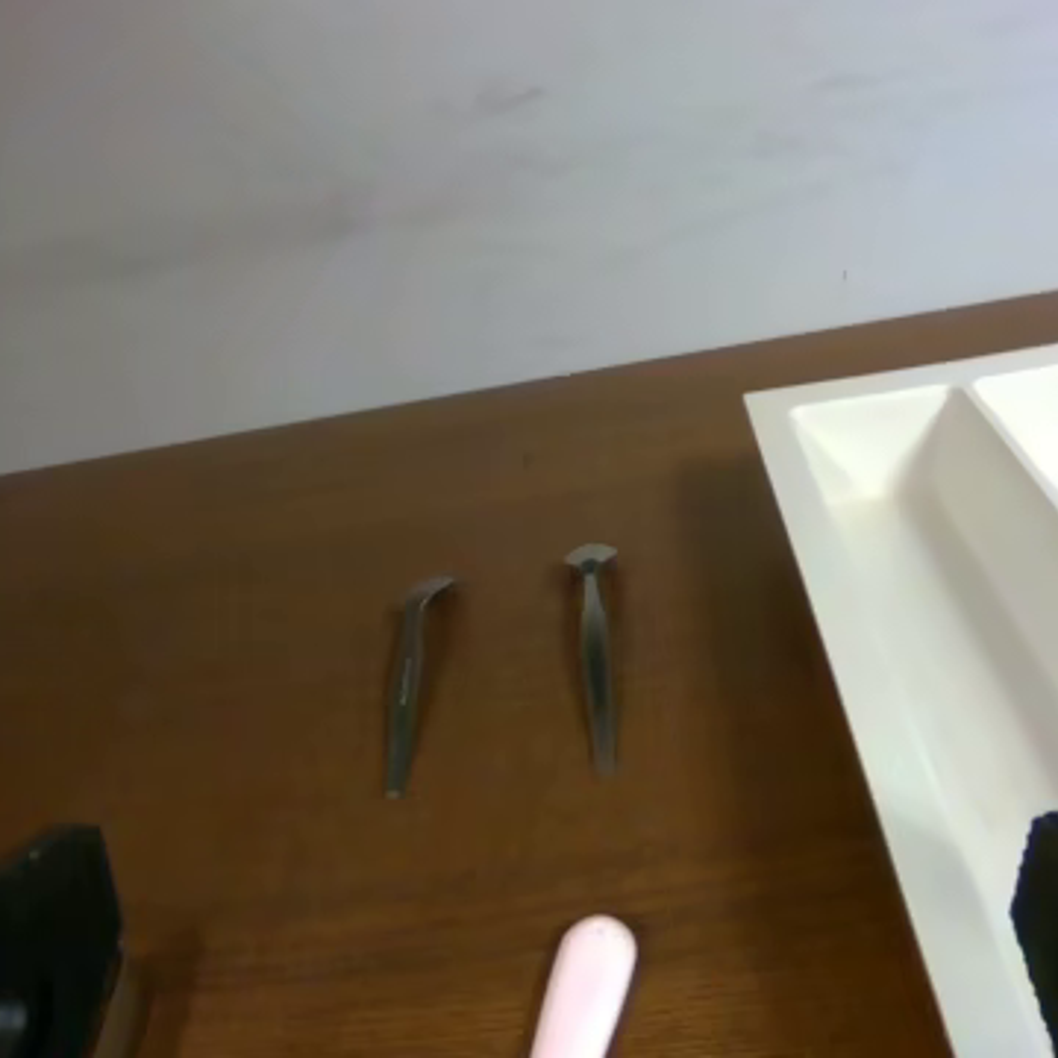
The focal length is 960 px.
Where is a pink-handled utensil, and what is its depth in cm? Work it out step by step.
Pixel: (592, 968)
Edge pixels: (551, 980), (622, 1002)
Size in the image = sqrt((622 - 551)^2 + (1002 - 980)^2) = 74 px
True size ≈ 1.9 cm
Distance = focal length * true size / size in the image = 960 * 1.9 / 74 = 24.6 cm
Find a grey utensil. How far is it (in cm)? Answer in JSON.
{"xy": [404, 709], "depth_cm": 36.9}
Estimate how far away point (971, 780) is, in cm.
29.4
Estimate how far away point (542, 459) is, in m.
0.525
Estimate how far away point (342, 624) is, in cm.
42.6
